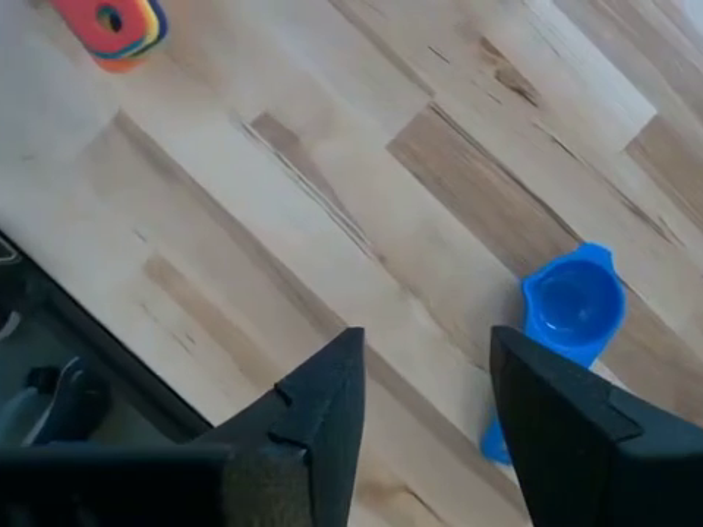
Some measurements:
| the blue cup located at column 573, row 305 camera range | 0.256 m |
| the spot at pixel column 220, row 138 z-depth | 0.275 m |
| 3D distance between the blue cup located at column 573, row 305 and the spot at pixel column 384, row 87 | 0.163 m |
